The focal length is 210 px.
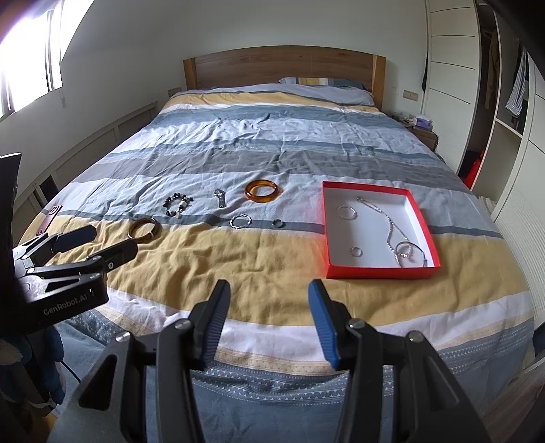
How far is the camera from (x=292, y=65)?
140.0cm

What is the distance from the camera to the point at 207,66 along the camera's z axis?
4.774ft

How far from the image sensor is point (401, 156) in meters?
0.630

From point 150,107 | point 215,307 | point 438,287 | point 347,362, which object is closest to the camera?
point 347,362

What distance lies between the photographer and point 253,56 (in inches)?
54.03

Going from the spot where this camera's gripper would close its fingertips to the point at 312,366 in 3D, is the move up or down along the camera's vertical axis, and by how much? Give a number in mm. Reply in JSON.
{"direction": "down", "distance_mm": 122}

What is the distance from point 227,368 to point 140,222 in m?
0.363

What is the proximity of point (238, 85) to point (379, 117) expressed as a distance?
4.160ft

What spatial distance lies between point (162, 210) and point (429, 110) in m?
2.264

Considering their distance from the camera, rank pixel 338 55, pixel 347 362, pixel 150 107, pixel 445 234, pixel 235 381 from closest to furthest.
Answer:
pixel 347 362 < pixel 235 381 < pixel 445 234 < pixel 338 55 < pixel 150 107

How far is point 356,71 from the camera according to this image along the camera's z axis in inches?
52.19

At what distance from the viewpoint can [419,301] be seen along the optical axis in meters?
0.253

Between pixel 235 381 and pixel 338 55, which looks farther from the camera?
pixel 338 55

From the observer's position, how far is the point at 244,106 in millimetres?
1185

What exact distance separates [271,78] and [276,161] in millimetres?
1457

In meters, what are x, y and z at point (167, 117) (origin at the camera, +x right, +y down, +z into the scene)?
(-0.711, -0.782, 1.180)

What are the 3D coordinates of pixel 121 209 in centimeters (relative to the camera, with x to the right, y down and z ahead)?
(-38.9, -5.1, 44.7)

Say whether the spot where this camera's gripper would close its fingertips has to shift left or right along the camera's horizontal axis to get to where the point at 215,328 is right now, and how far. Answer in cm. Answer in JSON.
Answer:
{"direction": "left", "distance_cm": 2.5}

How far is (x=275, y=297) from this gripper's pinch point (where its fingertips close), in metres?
0.161

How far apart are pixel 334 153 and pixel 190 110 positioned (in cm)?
112.8

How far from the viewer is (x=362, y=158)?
0.594 metres

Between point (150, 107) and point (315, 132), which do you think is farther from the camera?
point (150, 107)

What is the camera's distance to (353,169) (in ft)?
1.748

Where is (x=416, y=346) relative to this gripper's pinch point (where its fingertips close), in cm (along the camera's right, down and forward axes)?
(5.7, 1.0, -7.2)

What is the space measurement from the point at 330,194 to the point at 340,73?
166.6cm

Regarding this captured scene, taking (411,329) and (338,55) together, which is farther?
(338,55)

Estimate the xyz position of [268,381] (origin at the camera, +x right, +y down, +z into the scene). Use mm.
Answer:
(-1, 174, 193)
